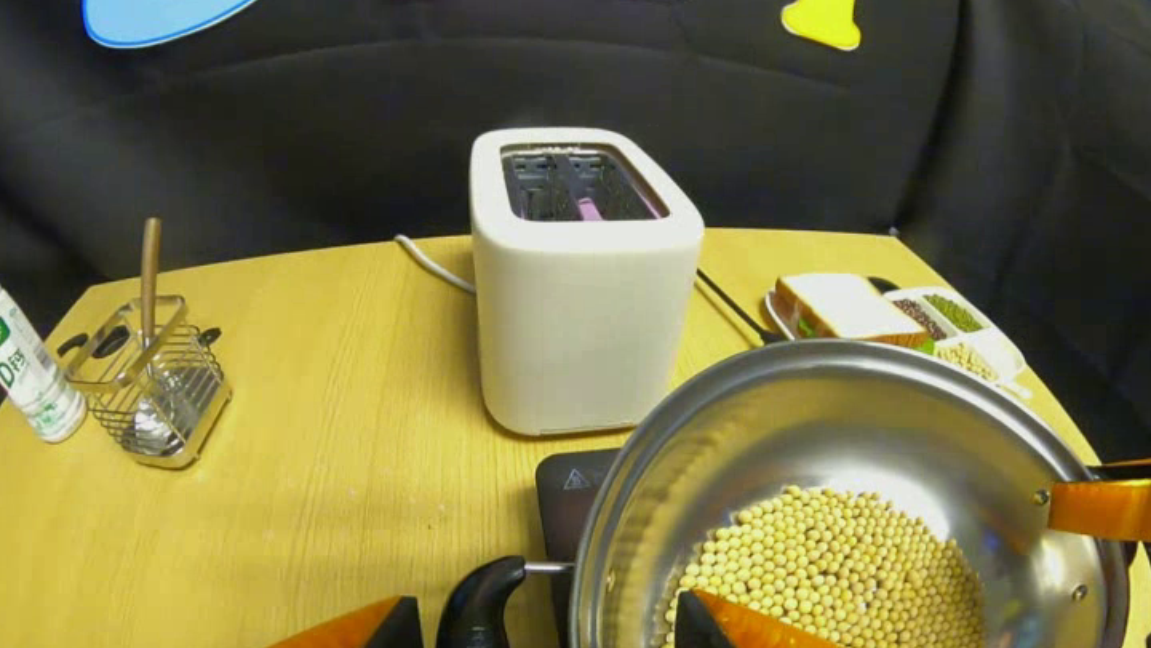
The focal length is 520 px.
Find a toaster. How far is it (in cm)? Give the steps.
Position in the image: (584, 276)
Opposite edges: (476, 284), (695, 276)
Span in the image = √((695 − 476)² + (284 − 276)²) = 219 px
Physical span ≈ 11.3 cm
Distance = focal length × physical span / span in the image = 520 × 11.3 / 219 = 26.8 cm
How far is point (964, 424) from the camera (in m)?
0.20
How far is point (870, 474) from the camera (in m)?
0.22
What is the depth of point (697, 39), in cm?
49.6
